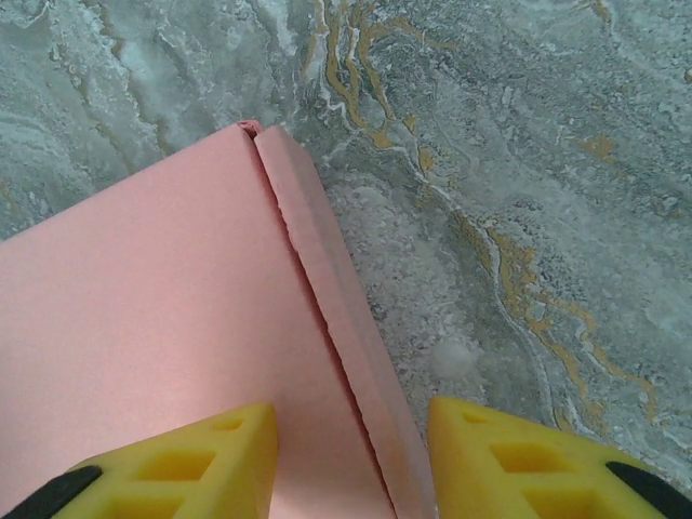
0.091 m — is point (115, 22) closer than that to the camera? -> no
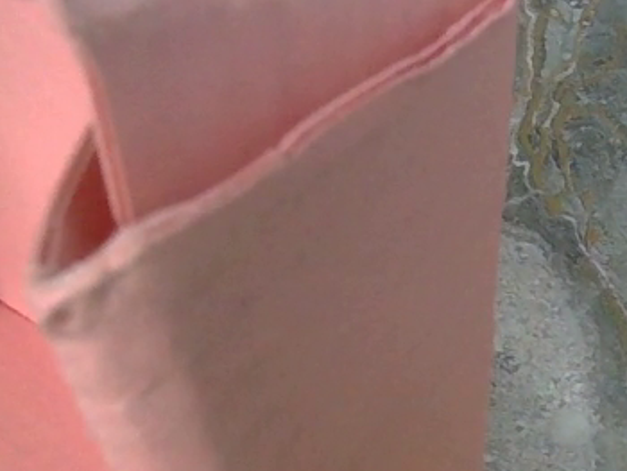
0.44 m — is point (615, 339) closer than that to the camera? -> yes
